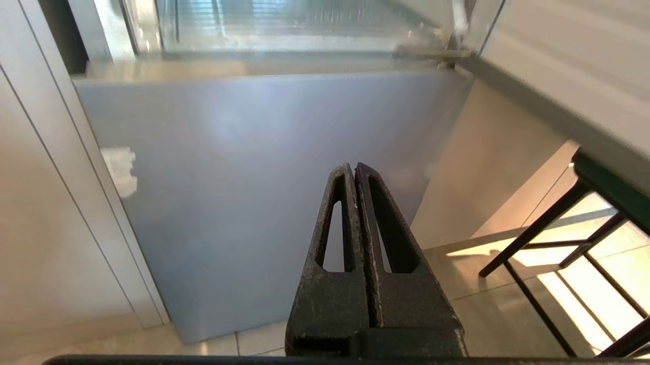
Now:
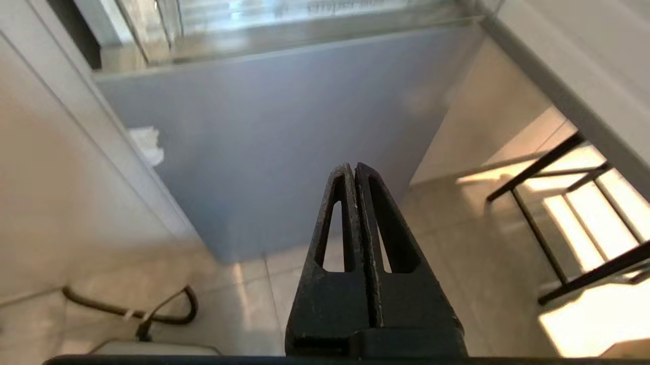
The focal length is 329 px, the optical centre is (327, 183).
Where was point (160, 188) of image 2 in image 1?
[126, 239]
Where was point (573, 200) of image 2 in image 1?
[567, 277]
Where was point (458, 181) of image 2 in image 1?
[448, 255]
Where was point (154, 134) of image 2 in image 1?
[129, 157]
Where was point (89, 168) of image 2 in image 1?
[47, 206]
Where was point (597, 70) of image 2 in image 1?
[591, 84]
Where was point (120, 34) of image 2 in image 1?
[111, 49]
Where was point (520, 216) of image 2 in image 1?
[517, 292]
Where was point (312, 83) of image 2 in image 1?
[303, 116]
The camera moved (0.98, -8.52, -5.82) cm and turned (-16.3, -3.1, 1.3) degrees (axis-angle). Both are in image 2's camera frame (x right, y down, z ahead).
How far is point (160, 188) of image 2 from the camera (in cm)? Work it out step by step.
In image 1: (126, 239)
Lens distortion: small
Without the rotation = (126, 239) rotated by (16.3, 3.1, -1.3) degrees = (152, 149)
Parallax in y = 149 - 188 = -39 px
Pixels from centre = 149 - 183 = -34 px
Depth = (focal length × move down - pixels from centre × move ahead) / parallax = (329 × (-8.52) - (-34) × (-5.82)) / (-39) = (-2803.08 - 197.88) / (-39) = -3000.96 / (-39) = 76.9 cm
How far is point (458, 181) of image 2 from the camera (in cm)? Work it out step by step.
In image 1: (448, 255)
Lens distortion: small
Without the rotation = (448, 255) rotated by (16.3, 3.1, -1.3) degrees = (467, 158)
Parallax in y = 158 - 181 = -23 px
Pixels from centre = 158 - 183 = -25 px
Depth = (focal length × move down - pixels from centre × move ahead) / parallax = (329 × (-8.52) - (-25) × (-5.82)) / (-23) = (-2803.08 - 145.5) / (-23) = -2948.58 / (-23) = 128.2 cm
